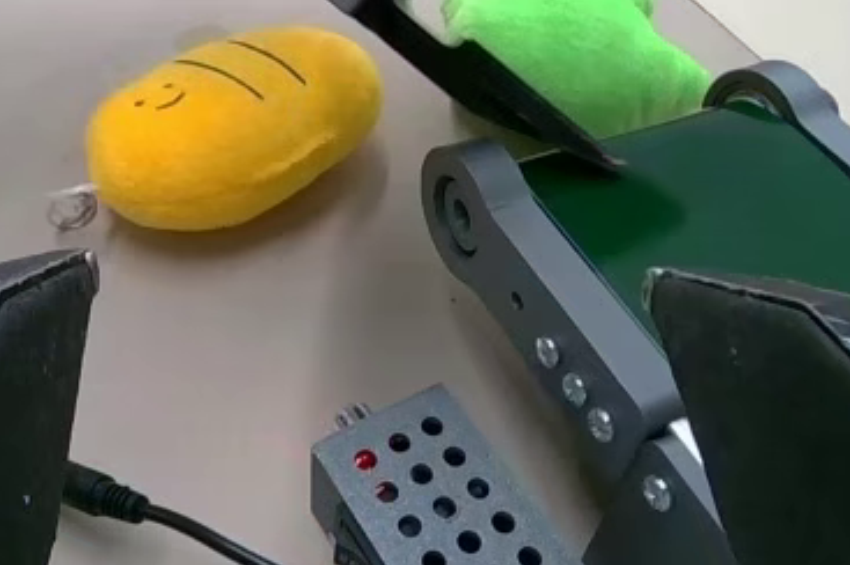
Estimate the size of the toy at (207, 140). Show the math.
Real span ≈ 10.3 cm
Edges: (101, 194), (368, 60)
Apparent span = sqrt((368 - 101)^2 + (194 - 60)^2) = 299 px
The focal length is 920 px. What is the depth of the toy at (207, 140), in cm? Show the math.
Depth = focal length * real span / apparent span = 920 * 10.3 / 299 = 31.7 cm
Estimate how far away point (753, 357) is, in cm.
8.3
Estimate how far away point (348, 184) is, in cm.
33.1
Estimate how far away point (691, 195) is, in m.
0.241
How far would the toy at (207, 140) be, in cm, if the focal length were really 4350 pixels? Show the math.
Depth = focal length * real span / apparent span = 4350 * 10.3 / 299 = 149.8 cm
